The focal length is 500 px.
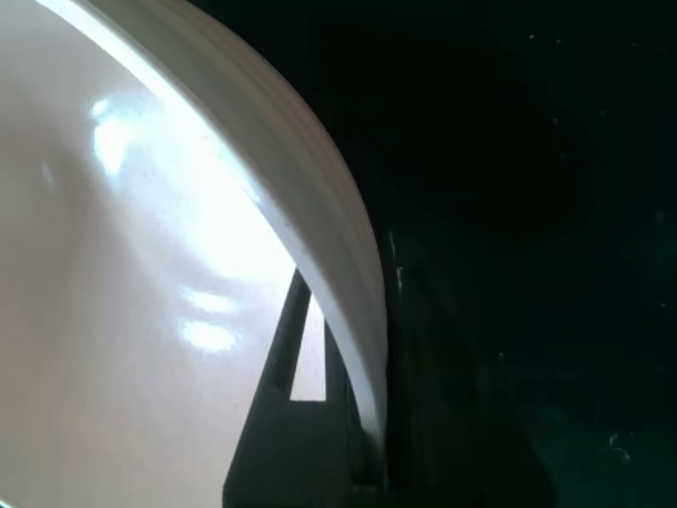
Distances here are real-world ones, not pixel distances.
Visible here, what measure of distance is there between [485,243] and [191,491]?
150mm

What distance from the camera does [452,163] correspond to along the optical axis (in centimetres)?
12.8

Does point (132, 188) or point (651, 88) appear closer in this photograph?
point (651, 88)

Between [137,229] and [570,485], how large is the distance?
193 millimetres

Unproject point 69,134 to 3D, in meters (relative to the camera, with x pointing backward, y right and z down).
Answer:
(-0.199, -0.109, -0.049)

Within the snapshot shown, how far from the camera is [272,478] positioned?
0.278 feet

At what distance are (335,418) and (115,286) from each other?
159 mm

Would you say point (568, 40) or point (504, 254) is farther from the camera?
point (504, 254)

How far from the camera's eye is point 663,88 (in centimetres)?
10.7

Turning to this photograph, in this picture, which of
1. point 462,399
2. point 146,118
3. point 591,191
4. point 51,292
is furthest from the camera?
point 51,292

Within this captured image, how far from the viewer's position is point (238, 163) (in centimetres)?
8.1

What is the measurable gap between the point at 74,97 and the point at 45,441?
5.55 inches

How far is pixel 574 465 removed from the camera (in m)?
0.159

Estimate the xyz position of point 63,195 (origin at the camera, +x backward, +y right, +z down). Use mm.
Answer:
(-210, -118, -25)

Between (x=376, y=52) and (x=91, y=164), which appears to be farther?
(x=91, y=164)

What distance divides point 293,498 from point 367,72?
0.098 m

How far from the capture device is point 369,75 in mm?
126

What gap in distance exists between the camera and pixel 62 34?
0.166 meters

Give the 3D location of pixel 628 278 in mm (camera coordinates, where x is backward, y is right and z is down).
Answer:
(-126, 72, 6)

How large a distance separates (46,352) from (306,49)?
17.3 cm

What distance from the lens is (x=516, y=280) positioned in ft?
0.448

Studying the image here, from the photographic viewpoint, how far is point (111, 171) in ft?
0.678

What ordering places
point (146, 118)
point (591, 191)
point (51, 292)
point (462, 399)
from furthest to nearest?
point (51, 292)
point (146, 118)
point (591, 191)
point (462, 399)
